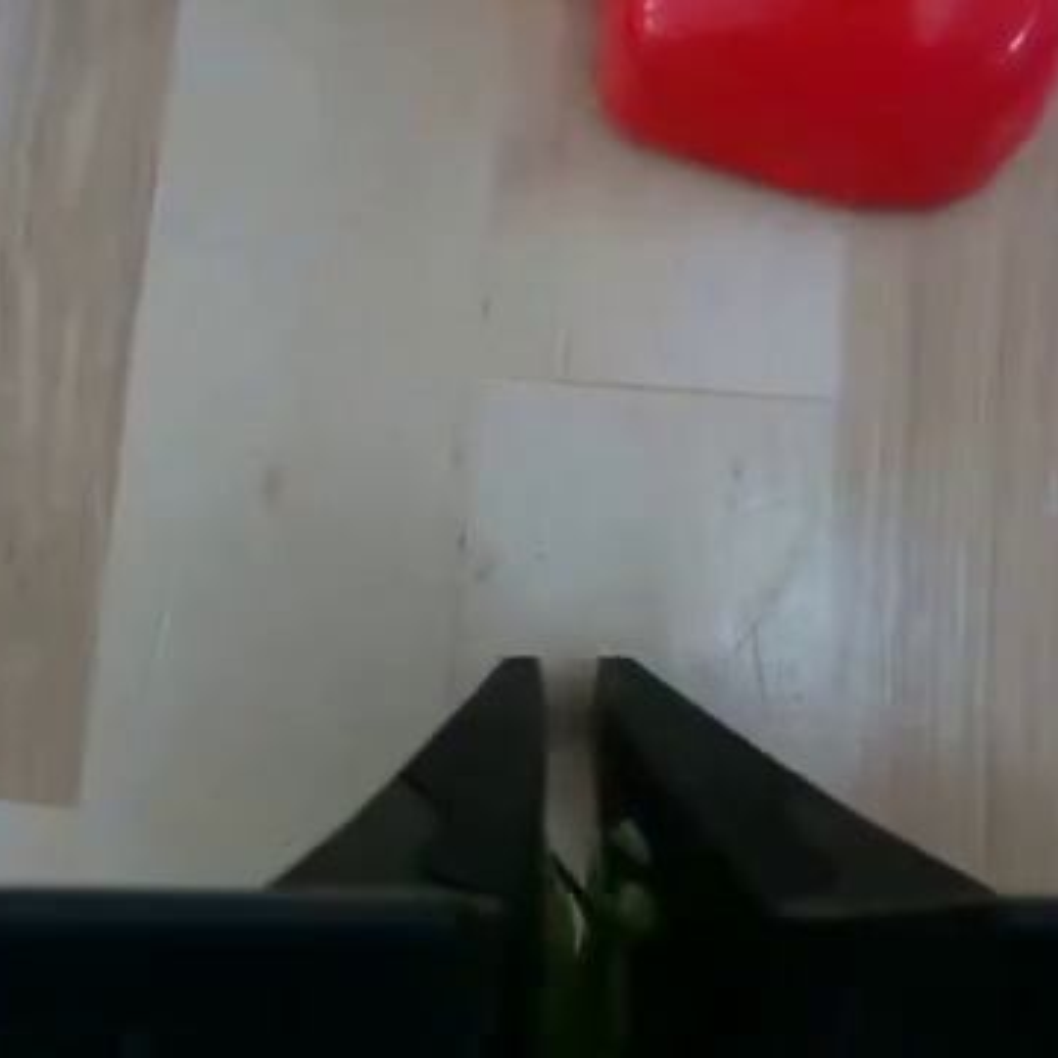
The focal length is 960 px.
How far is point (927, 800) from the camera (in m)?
0.11
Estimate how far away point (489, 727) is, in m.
0.08
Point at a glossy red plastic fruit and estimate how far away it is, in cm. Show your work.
Pixel: (841, 86)
Endpoints: (603, 105), (1047, 105)
Span in the image = 1047 − 603 = 444 px
Real span ≈ 4.9 cm
Depth = focal length × real span / span in the image = 960 × 4.9 / 444 = 10.6 cm
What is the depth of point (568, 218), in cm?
11.9
